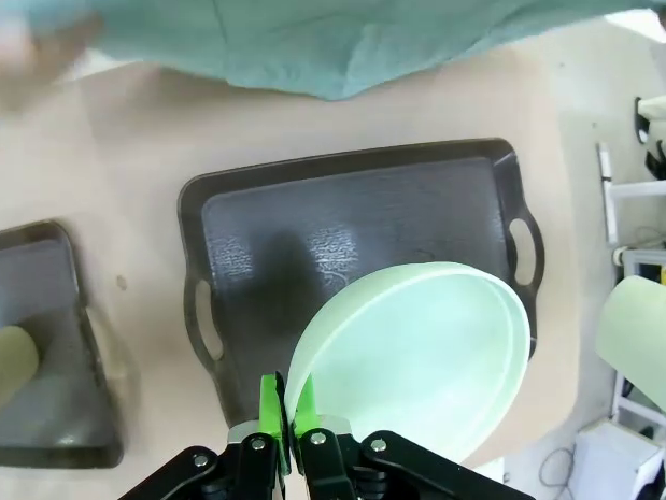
Find the distance between the spot at (78, 114) and the camera. Use m. 0.352 m
How far is the spot at (416, 117) to the spot at (430, 177)? Use m. 0.073 m
If you stretched a string from the spot at (306, 198) straight to the spot at (78, 114), how long would it be? Use m. 0.278 m
distance camera the spot at (427, 168)
Use m. 0.437 m
How far is it from the spot at (65, 226) over to the spot at (427, 168)? Use m. 0.414 m
